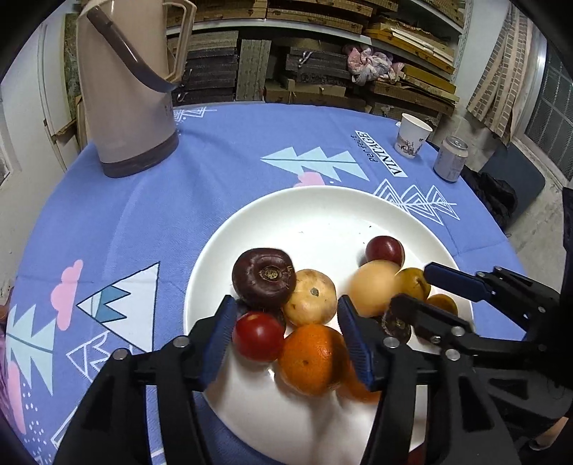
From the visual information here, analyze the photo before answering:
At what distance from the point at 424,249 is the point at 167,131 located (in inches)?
16.00

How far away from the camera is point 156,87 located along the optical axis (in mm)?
205

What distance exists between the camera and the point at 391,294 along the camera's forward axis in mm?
150

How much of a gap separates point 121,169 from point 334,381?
0.39 metres

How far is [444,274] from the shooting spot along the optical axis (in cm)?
13.5

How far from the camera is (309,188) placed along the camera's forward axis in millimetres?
225

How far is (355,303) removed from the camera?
6.21 inches

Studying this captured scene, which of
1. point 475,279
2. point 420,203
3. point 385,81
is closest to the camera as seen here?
point 475,279

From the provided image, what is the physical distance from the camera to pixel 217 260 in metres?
0.17

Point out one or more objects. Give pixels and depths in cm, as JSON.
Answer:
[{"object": "red tomato", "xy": [258, 335], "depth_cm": 11.6}, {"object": "dark purple fruit", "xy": [263, 278], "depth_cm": 13.6}]

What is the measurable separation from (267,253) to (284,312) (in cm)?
4.4

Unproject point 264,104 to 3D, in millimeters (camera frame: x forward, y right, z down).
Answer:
(475, -57, -353)

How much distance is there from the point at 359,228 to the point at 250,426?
0.701 feet

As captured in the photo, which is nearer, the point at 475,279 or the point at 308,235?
the point at 475,279

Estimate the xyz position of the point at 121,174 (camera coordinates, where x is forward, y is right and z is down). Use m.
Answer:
(0.268, -0.268, -0.112)

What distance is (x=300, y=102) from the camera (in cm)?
109.8

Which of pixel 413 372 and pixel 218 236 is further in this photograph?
pixel 218 236

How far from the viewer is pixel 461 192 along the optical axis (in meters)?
0.36
